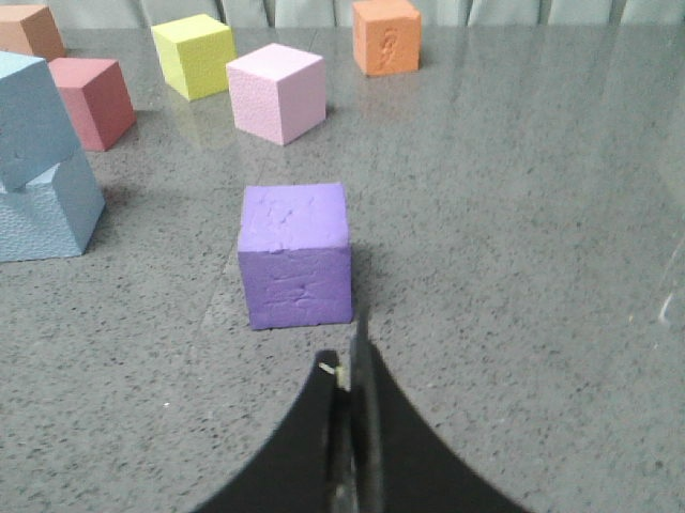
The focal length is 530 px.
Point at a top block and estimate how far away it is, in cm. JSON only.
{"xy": [33, 118], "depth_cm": 31.9}
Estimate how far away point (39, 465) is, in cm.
24.6
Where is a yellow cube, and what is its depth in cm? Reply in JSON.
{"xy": [193, 53], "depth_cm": 52.0}
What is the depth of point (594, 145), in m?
0.45
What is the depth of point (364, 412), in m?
0.09
